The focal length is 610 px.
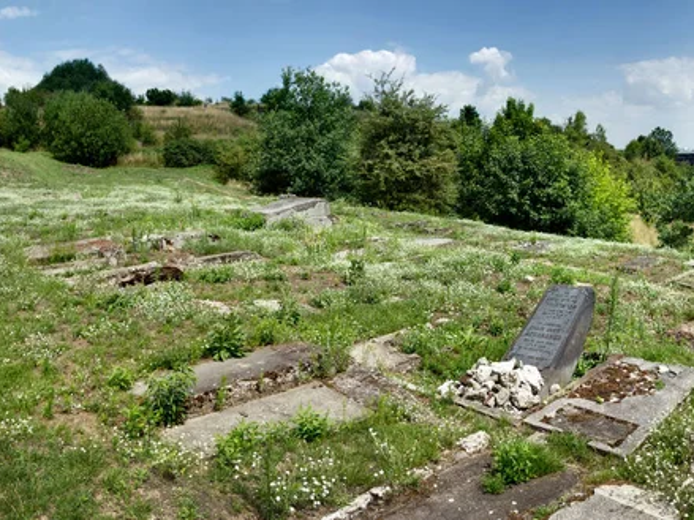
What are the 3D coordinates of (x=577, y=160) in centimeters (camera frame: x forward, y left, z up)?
(3115, -1174, 507)

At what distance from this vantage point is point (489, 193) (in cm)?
3123

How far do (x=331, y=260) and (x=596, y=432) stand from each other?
355 inches

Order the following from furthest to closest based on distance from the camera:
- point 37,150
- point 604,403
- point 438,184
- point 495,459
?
point 37,150 > point 438,184 > point 604,403 > point 495,459

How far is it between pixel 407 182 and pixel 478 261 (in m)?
16.2

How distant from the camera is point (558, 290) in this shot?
337 inches

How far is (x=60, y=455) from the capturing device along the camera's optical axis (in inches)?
204

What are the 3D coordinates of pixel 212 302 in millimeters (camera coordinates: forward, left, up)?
(10591, 2324, -737)

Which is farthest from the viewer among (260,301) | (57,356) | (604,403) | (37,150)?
(37,150)

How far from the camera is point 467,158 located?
36352 mm

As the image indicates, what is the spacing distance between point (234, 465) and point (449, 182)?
2665 cm

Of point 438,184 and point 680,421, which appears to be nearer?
point 680,421

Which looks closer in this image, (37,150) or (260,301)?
(260,301)

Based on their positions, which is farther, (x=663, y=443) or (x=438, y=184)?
(x=438, y=184)

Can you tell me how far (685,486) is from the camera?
488 centimetres

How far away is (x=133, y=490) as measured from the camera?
4.85 metres

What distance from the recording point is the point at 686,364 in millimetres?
7885

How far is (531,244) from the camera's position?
17.3 meters

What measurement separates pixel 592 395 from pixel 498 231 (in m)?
13.2

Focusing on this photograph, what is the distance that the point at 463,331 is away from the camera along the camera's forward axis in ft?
30.2

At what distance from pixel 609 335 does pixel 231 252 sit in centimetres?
869

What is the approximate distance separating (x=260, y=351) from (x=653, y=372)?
484 cm

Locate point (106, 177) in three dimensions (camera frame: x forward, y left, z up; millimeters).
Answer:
(36482, 14318, 4904)
